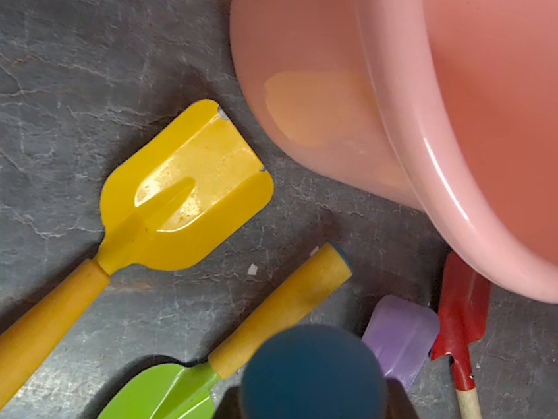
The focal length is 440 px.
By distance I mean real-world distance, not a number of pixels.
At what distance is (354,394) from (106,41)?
0.724 feet

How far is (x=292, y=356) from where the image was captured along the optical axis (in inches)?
3.29

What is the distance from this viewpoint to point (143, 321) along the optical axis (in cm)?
27.4

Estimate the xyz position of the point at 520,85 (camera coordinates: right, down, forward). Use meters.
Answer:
(0.141, -0.067, 0.241)

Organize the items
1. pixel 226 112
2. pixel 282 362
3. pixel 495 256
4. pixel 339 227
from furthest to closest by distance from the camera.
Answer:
pixel 339 227
pixel 226 112
pixel 495 256
pixel 282 362

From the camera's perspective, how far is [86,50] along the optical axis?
0.23 metres

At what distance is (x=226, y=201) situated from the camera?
0.878 feet

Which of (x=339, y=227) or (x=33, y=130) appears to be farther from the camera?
(x=339, y=227)

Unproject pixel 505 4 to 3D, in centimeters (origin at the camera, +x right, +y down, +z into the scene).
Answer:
(13.7, -11.5, 24.6)

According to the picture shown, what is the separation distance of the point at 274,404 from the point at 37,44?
21.7cm

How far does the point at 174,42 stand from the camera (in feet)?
0.83

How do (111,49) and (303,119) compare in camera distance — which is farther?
(111,49)

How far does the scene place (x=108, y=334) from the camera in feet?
0.87

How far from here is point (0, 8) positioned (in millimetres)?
214

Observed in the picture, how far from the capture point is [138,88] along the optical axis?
24.9 centimetres

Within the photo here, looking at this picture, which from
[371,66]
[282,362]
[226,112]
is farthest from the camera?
[226,112]

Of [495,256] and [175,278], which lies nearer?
[495,256]

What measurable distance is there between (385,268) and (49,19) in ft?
0.90

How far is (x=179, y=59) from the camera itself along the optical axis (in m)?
0.26

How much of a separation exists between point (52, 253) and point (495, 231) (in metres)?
0.22

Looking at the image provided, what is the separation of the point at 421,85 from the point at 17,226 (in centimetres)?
21.4

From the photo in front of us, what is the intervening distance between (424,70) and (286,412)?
0.248 feet

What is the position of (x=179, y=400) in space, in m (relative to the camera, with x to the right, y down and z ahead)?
(-0.058, 0.104, 0.285)
